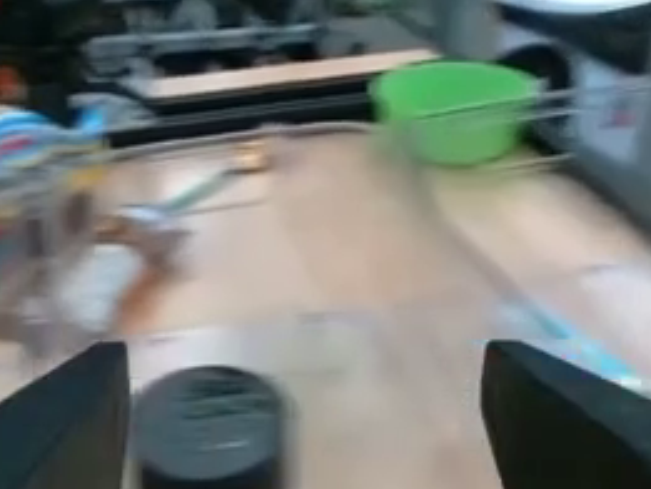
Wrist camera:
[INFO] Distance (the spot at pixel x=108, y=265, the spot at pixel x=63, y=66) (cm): 22.3
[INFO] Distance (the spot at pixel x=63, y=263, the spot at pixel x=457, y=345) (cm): 24.2
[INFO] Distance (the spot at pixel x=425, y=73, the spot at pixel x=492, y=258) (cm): 23.0
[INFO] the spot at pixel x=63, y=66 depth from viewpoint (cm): 60.1
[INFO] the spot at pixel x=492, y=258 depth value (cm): 50.0
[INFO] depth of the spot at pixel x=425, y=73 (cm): 67.4
